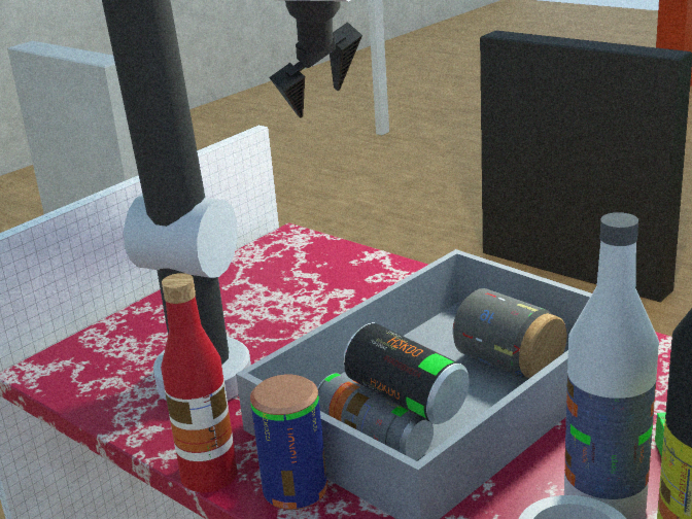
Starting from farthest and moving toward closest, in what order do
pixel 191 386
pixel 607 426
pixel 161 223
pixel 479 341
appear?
pixel 479 341
pixel 161 223
pixel 191 386
pixel 607 426

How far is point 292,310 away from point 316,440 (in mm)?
406

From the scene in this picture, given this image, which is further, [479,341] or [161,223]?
[479,341]

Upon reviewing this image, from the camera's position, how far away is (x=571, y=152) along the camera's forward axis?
2.712 m

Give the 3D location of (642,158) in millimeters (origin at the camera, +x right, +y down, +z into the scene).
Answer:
(752, -258, 2581)

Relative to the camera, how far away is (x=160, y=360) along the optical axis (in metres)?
1.200

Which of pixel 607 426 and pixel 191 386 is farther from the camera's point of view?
pixel 191 386

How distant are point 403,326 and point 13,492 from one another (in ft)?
1.948

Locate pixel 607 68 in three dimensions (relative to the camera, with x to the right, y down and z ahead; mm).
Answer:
(656, -480, 2548)

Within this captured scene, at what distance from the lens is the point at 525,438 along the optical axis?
1051 millimetres

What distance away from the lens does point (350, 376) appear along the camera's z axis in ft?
3.493

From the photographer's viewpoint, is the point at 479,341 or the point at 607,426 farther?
the point at 479,341

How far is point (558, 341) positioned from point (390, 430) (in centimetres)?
25.1

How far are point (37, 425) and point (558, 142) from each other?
5.780ft

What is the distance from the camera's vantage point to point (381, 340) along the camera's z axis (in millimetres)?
1042

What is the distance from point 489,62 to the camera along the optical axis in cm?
276.9

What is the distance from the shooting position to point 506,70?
2.745m

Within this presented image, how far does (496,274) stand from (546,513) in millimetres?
426

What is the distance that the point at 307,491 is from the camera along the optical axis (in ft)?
3.230

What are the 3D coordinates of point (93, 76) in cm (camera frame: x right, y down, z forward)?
(-66.4, -48.0, 261.3)

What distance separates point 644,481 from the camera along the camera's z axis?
92.6 centimetres

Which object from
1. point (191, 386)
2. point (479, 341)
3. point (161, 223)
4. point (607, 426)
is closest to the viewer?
point (607, 426)

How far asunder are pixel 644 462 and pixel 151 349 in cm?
64.8
